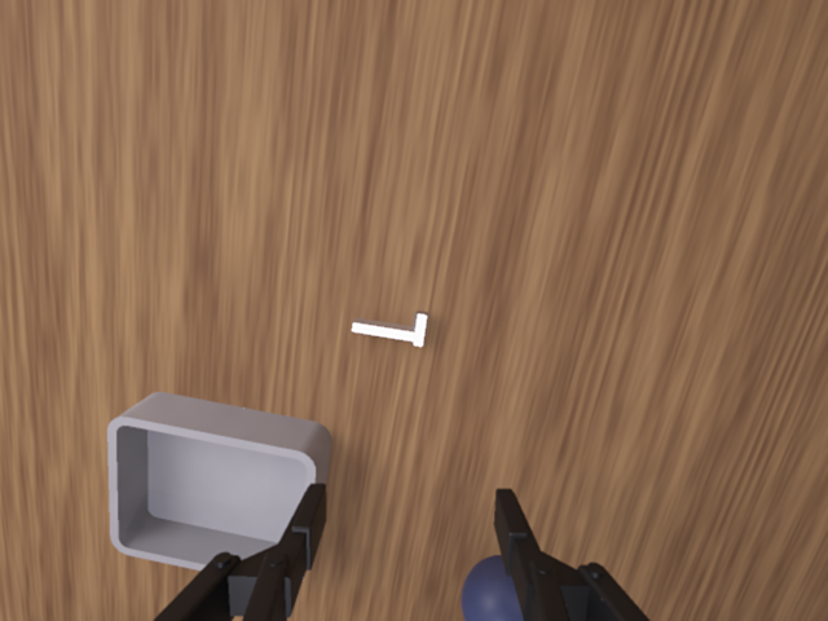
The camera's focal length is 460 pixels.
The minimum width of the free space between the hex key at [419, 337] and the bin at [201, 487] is 6 cm.
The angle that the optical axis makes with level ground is 74°.
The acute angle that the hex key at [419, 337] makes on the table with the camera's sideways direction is 8°.
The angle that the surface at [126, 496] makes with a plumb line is 0°.
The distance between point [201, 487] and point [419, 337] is 15 cm.
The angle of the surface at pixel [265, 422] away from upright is 0°.
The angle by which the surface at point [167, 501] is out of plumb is 90°.
